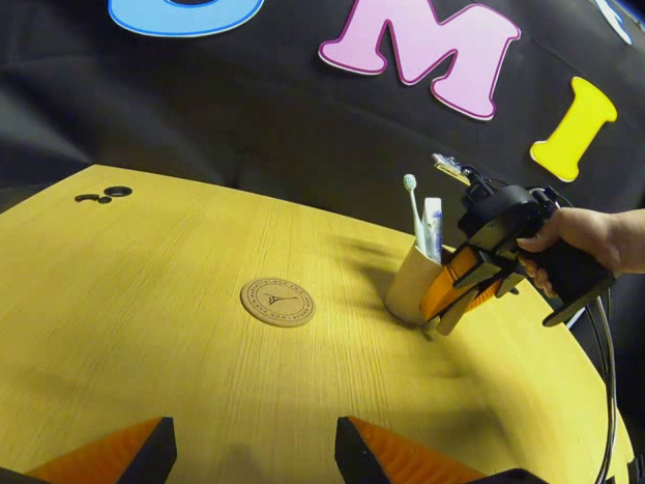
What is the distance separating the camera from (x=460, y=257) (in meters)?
0.346

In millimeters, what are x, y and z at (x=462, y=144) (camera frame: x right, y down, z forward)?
(296, -232, 622)

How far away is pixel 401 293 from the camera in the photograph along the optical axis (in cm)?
41.6

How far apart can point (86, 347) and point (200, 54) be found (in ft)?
1.824

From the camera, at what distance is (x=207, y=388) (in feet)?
0.762

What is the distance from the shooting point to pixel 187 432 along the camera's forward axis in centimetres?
18.8

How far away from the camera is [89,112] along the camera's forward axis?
50.1 centimetres

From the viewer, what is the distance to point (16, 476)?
41 millimetres

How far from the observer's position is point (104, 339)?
0.235 meters

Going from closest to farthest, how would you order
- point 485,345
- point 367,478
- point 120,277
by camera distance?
point 367,478 → point 120,277 → point 485,345

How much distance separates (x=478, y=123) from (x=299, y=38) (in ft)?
1.273

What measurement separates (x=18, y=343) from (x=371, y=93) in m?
0.661

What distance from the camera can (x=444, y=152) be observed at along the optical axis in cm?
63.5

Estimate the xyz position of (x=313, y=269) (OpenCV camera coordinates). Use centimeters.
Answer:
(-1.3, 4.5, 47.0)

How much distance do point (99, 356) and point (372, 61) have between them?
0.635m

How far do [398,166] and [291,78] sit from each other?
282 millimetres

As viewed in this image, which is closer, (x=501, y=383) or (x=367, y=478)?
(x=367, y=478)

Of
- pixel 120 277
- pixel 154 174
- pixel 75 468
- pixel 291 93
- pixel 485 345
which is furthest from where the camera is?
pixel 154 174

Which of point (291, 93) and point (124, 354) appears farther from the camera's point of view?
point (291, 93)

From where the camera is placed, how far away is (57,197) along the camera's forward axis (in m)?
0.431

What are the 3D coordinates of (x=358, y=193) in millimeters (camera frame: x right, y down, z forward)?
(78, -116, 687)

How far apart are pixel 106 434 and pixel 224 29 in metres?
0.652

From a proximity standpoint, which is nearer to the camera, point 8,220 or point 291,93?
point 8,220
